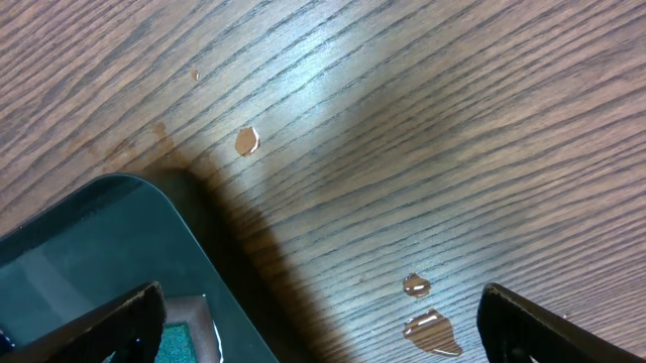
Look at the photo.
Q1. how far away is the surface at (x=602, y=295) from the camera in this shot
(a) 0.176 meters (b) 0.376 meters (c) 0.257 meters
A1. a

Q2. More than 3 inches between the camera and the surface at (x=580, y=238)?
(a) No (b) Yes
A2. b

